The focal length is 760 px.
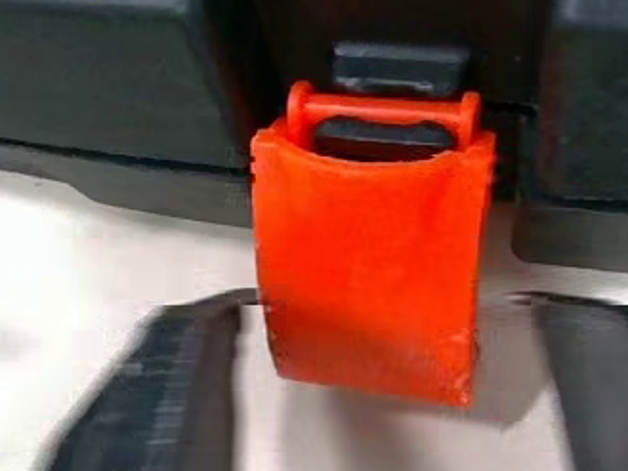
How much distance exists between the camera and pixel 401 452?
4.18 inches

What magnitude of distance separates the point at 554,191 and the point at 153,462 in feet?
0.167

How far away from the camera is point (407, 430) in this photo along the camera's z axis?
0.107 m

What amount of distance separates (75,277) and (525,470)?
0.078 m

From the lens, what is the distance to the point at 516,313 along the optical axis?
0.112 m

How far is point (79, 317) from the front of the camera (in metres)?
0.123

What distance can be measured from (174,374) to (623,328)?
0.052 metres

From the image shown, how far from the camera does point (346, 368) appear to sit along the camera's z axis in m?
0.099

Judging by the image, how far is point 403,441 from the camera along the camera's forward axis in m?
0.107

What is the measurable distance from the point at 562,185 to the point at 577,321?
0.024 meters

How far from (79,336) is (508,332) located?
0.220ft

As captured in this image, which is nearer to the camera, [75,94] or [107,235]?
[75,94]

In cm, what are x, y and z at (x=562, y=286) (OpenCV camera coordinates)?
(3.8, 0.8, 11.2)

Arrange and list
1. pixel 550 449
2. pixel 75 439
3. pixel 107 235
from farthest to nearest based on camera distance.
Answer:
1. pixel 107 235
2. pixel 550 449
3. pixel 75 439

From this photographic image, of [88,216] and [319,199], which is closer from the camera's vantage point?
[319,199]

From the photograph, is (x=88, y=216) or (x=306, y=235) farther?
(x=88, y=216)

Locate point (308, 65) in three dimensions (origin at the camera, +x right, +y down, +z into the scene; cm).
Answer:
(0.0, -1.9, 8.8)

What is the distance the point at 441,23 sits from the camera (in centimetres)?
7.4

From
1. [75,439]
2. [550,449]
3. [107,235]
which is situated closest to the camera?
[75,439]

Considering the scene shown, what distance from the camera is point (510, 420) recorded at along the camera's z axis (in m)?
0.105

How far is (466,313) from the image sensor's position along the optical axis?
3.47 inches

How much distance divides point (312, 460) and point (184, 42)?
0.209 ft

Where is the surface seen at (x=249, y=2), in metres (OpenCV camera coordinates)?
(-0.006, -0.023, 0.078)
